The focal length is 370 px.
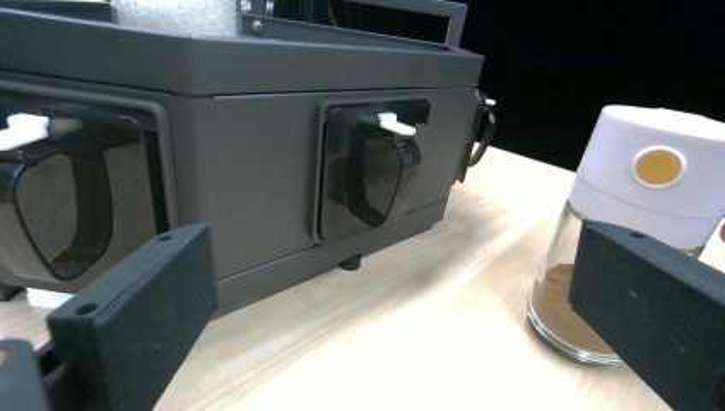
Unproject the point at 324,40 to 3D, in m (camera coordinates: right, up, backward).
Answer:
(-0.038, 0.162, -0.361)

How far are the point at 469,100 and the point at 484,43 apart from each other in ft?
3.00

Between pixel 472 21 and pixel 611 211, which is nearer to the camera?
pixel 611 211

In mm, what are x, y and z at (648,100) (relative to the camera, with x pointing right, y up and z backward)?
(680, 251, -875)

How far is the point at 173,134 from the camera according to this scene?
0.485 feet

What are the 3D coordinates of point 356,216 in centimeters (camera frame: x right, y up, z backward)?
(-0.4, -0.7, -23.2)

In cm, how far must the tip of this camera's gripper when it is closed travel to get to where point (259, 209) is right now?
9.5

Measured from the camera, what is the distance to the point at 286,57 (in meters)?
0.16

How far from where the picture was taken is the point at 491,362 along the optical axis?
20.0cm

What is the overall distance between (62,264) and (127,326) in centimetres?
12.2

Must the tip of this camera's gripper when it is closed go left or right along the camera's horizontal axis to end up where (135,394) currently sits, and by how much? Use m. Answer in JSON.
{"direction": "left", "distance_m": 0.049}

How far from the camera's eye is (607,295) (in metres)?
0.08

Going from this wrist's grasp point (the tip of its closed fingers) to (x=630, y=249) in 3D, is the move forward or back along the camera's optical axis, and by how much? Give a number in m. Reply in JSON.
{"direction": "back", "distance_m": 0.036}

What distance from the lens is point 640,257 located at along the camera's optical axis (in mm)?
75

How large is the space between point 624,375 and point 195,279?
228mm

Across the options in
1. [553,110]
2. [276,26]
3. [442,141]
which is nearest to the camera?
[442,141]

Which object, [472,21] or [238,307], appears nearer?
[238,307]

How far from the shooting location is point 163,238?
0.276ft

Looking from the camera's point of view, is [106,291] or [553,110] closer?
[106,291]

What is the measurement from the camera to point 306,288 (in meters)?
0.24

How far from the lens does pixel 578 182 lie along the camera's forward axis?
187 mm

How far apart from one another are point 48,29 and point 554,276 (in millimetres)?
253

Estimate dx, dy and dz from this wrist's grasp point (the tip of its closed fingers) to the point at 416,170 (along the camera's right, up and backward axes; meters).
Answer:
(0.020, 0.027, -0.095)

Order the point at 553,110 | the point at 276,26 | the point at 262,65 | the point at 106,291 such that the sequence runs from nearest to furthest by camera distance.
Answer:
the point at 106,291 → the point at 262,65 → the point at 276,26 → the point at 553,110

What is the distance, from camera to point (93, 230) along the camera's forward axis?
0.16 metres

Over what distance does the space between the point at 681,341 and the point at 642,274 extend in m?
0.01

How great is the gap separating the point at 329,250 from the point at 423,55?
0.435 feet
